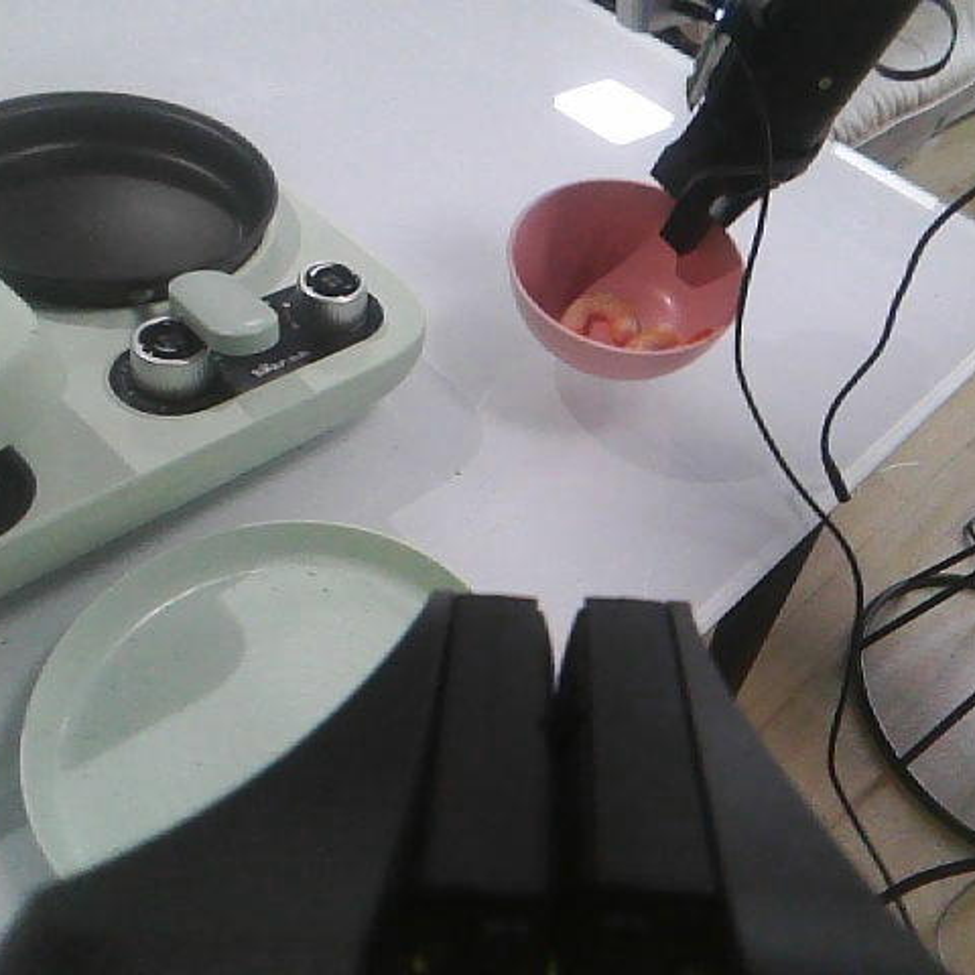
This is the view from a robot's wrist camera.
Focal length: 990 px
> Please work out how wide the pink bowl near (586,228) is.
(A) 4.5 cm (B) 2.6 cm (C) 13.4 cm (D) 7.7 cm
(C)
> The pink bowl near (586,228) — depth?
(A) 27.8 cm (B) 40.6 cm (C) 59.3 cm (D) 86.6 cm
(C)
